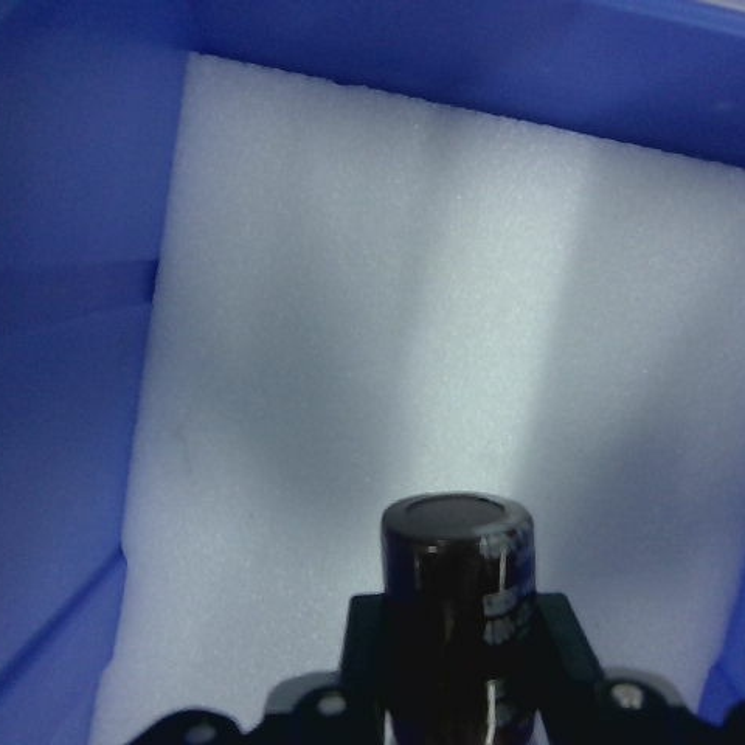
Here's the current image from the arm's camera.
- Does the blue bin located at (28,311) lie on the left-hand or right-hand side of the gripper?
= left
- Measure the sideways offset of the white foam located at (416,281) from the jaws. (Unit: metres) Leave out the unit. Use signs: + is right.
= -0.009
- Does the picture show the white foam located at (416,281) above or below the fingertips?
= Above.
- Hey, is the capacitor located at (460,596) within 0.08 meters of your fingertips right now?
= Yes.
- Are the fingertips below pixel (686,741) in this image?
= No.
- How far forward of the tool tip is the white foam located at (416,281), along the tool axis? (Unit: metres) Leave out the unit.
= 0.059
